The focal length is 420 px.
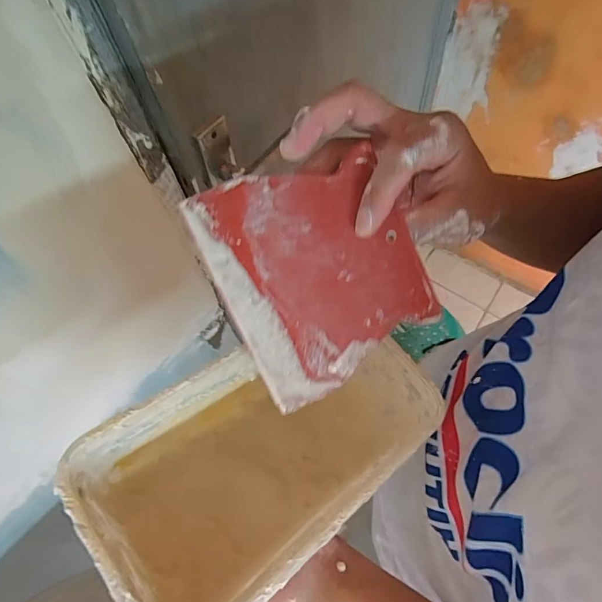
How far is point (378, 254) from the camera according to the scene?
22.9 centimetres

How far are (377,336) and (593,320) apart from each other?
4.61 inches

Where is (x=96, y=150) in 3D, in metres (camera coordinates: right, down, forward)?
(-0.210, -0.156, 0.454)

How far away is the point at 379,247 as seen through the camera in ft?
0.750

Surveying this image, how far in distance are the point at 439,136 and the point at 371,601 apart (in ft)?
1.029

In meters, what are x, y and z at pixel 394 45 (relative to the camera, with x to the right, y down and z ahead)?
(0.239, -0.645, 1.049)

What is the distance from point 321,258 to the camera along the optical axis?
0.228 meters

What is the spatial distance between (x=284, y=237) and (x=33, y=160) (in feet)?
1.014

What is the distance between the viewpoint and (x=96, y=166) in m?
0.464

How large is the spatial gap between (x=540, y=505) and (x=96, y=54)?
1.620 ft

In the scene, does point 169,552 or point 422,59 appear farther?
point 422,59

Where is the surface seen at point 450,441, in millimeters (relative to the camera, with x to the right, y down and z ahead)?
(111, 104, 307)

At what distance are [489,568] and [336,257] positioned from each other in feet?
0.739

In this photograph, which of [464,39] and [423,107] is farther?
[423,107]

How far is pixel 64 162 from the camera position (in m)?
0.431

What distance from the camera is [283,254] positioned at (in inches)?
8.90

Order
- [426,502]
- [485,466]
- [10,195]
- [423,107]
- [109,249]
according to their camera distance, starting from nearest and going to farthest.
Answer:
[485,466] → [426,502] → [10,195] → [109,249] → [423,107]

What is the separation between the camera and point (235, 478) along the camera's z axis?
32.8cm

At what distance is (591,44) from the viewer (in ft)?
2.983

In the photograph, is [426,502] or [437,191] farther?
[426,502]

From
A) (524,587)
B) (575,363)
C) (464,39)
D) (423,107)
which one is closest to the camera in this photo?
(524,587)

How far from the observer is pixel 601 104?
37.93 inches

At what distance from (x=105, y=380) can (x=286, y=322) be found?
0.563m
